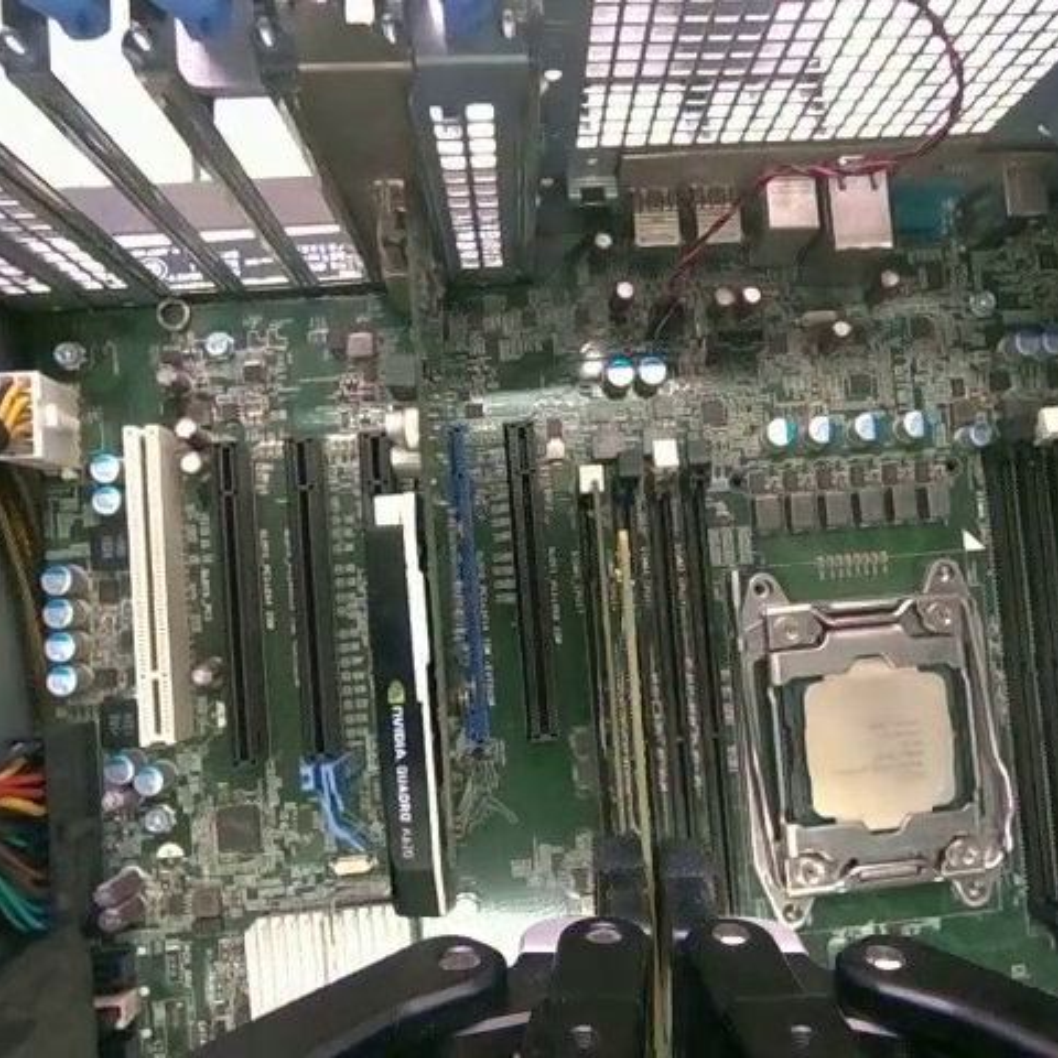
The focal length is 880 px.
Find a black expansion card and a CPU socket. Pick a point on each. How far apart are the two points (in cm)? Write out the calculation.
Black expansion card: at (404, 706), depth ≈ 18.0 cm
CPU socket: at (878, 752), depth ≈ 25.0 cm
Offset across the image ≈ 12.4 cm
Depth offset = 25.0 − 18.0 = 7.0 cm
Straight-line distance = √(offset across the image² + depth offset²) = √(12.4² + 7.0²) = 14.2 cm
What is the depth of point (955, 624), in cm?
25.6
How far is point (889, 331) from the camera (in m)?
0.27
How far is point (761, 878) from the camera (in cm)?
25.1
